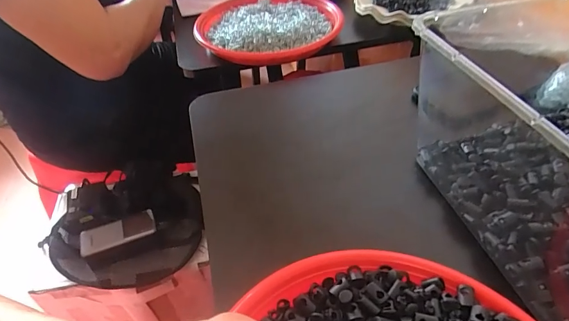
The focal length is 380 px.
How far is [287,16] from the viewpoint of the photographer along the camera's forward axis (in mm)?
662

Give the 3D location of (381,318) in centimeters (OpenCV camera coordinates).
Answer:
(6.4, 10.5, 26.5)

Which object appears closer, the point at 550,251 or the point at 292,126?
the point at 550,251

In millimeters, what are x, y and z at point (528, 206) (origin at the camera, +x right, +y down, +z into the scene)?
(191, 36, 321)

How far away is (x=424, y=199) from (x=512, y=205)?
9.4 cm

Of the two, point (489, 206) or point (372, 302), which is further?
point (489, 206)

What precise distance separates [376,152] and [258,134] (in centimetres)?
13.8

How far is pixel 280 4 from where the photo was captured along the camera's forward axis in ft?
2.271

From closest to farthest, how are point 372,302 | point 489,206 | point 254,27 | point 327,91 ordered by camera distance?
1. point 372,302
2. point 489,206
3. point 327,91
4. point 254,27

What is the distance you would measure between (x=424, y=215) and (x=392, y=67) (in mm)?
230

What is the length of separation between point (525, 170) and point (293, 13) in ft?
1.498

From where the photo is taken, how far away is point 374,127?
0.482 metres

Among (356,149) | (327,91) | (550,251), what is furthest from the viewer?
(327,91)

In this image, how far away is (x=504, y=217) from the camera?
0.323 meters

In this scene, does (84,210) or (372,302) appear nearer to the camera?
(372,302)

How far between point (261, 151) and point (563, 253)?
10.86 inches

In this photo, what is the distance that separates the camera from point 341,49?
0.633 meters

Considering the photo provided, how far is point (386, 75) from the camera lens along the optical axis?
0.530m

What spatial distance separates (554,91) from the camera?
465mm

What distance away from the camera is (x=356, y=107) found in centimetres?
51.3

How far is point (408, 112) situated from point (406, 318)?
0.927 ft

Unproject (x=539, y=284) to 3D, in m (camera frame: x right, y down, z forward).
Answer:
(0.179, 0.087, 0.291)

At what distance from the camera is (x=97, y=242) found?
62.7 cm
